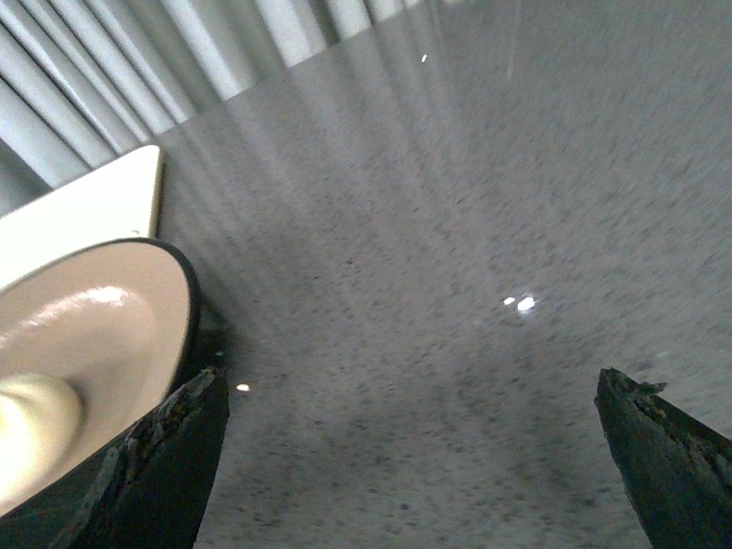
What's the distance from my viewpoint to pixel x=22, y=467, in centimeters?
18.7 centimeters.

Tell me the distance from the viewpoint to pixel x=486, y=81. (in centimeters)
37.9 centimeters.

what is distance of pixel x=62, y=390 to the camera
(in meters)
0.210 meters.

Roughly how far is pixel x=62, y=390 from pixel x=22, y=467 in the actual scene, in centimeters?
3.5 centimeters.

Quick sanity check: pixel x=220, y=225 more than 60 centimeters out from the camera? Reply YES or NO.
NO.

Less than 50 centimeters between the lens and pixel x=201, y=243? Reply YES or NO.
YES.

